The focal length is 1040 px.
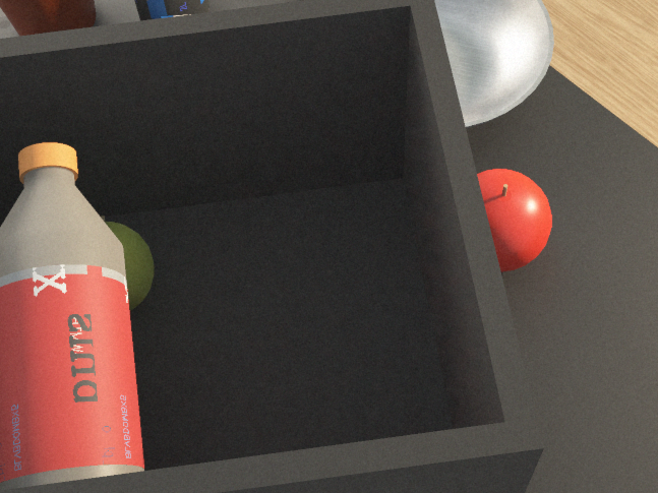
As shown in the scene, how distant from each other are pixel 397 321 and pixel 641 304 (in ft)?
0.497

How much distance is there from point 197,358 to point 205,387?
0.020 metres

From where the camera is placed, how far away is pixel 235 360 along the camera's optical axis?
633 millimetres

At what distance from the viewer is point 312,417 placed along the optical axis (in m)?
0.613

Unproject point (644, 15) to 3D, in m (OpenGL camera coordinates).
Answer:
(0.600, 0.439, -1.970)

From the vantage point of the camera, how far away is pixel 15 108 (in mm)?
579

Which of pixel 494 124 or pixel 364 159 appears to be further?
pixel 494 124

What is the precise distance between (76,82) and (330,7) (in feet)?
0.477

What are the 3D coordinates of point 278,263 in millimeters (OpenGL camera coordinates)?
(-33, -11, -665)

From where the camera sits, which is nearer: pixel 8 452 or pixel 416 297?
pixel 8 452

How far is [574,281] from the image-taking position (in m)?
0.654

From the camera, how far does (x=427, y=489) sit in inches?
18.01

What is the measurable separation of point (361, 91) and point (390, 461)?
0.834ft

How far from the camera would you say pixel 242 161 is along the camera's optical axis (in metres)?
0.653

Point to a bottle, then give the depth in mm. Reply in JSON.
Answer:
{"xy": [58, 334], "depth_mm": 482}

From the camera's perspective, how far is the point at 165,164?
64.5 centimetres

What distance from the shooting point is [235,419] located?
61.5 centimetres

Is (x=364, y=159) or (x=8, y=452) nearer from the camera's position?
(x=8, y=452)
